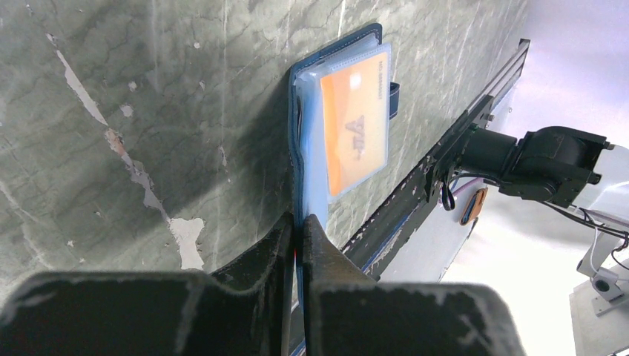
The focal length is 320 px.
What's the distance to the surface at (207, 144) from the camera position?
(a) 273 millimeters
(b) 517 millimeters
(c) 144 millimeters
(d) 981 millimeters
c
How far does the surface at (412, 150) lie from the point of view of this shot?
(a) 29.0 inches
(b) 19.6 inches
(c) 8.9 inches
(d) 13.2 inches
d
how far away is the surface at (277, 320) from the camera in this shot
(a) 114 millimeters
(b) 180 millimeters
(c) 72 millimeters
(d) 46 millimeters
c
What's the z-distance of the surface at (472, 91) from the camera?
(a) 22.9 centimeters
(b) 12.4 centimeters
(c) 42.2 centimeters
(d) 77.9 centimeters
c
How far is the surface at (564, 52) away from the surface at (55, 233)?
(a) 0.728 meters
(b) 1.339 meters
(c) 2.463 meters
a
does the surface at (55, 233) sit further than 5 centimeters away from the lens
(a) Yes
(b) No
a
